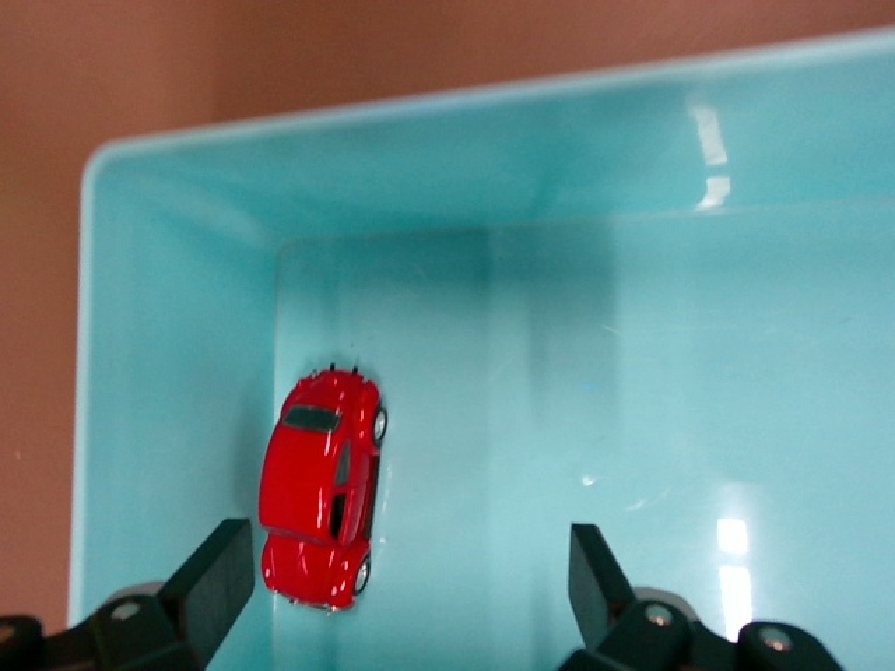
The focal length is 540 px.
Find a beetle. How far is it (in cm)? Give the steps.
Location: (322, 487)
Edges: (305, 604), (333, 365)
Size in the image = sqrt((333 - 305)^2 + (604 - 365)^2) = 241 px
Real size: about 10.5 cm
Distance from the camera = focal length * real size / size in the image = 540 * 10.5 / 241 = 23.5 cm
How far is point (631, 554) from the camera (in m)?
0.231
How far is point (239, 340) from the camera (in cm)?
25.0
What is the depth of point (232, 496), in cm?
24.2
